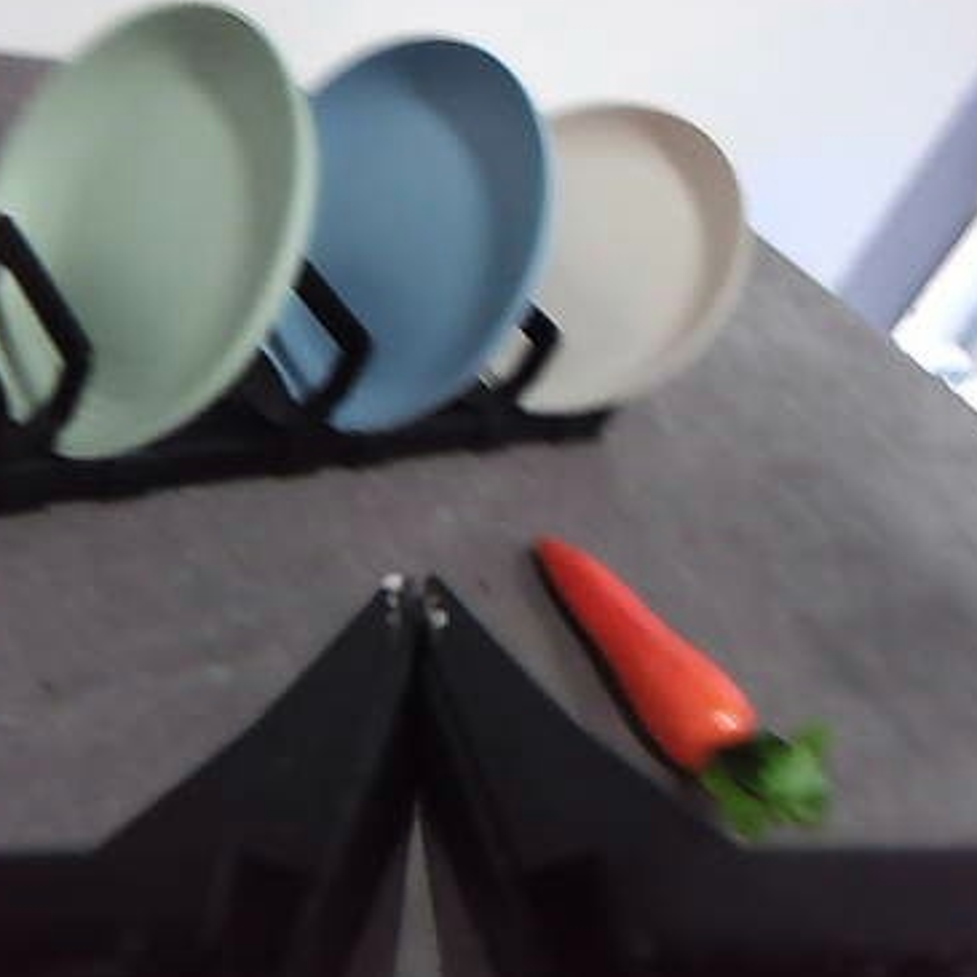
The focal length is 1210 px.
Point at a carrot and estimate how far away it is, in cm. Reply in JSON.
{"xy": [694, 713], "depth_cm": 51.3}
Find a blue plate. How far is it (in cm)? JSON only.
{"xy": [437, 183], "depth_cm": 63.0}
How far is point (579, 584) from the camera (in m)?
0.57
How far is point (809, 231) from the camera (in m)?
1.67
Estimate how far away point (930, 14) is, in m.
1.46
